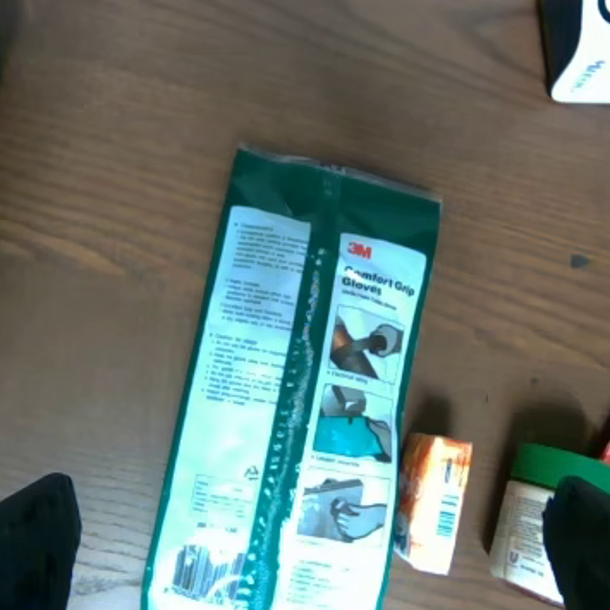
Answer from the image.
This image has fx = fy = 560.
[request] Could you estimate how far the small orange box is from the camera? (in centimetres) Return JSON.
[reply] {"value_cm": 32.1}
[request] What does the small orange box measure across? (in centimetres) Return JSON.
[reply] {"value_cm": 3.5}
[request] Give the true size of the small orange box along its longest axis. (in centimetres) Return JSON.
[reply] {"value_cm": 7.5}
